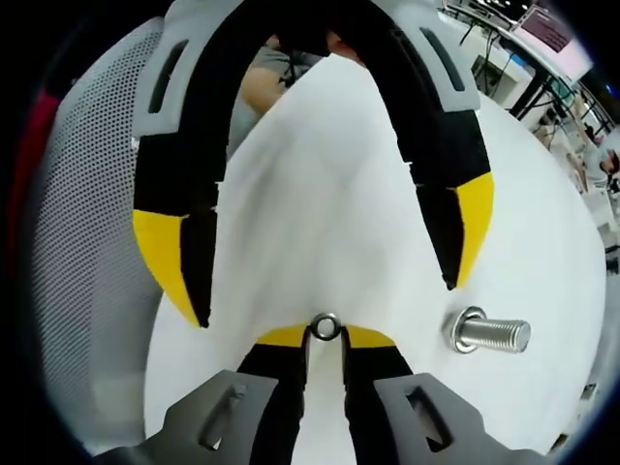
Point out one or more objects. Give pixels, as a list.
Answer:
- small silver metal ring washer [326, 326]

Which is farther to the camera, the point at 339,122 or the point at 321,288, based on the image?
the point at 339,122

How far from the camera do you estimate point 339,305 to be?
12.6 cm

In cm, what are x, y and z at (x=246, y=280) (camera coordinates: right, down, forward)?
(-4.7, 3.0, 13.1)

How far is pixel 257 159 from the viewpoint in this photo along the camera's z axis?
0.520 feet

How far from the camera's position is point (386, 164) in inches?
6.15

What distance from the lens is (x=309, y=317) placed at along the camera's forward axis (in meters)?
0.124

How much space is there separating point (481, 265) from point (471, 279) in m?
0.018

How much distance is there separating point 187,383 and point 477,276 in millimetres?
248

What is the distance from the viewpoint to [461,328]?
0.336 feet

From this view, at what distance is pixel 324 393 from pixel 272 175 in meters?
0.164

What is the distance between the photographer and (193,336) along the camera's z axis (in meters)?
0.119

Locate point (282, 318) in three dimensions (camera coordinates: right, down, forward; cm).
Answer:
(-2.2, 5.2, 12.4)

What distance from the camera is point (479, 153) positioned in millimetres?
47

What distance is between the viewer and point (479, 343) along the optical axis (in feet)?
0.274

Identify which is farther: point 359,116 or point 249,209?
point 359,116

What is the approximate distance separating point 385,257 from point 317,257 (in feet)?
0.151
